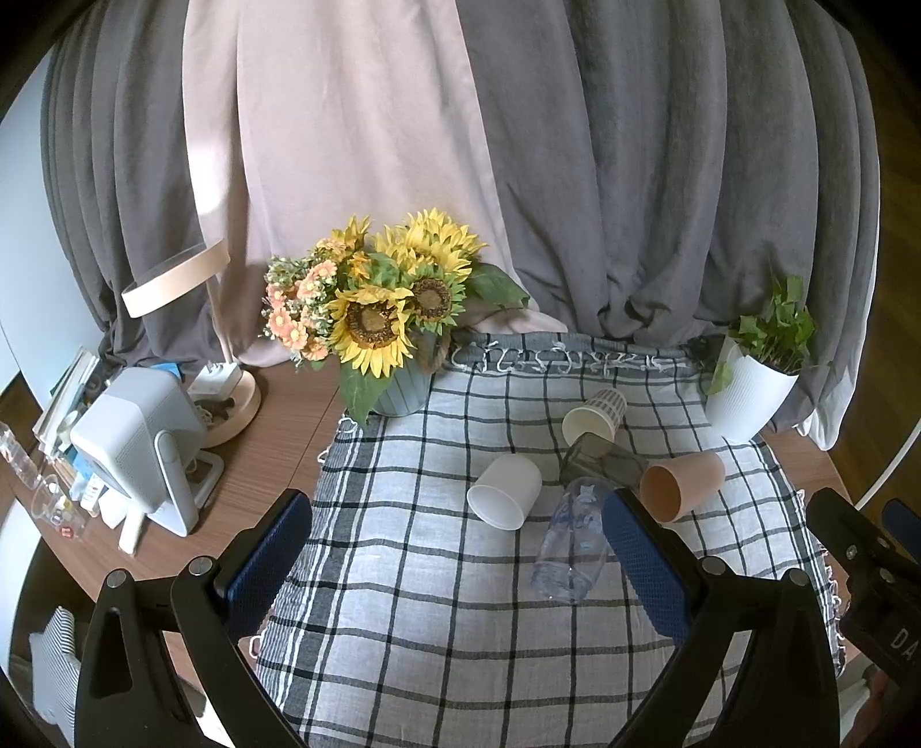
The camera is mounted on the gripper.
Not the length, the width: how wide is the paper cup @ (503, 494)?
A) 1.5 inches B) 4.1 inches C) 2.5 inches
C) 2.5 inches

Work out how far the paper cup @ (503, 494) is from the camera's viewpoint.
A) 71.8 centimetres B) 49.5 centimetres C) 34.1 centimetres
C) 34.1 centimetres

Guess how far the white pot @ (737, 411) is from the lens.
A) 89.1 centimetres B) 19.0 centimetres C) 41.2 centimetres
C) 41.2 centimetres

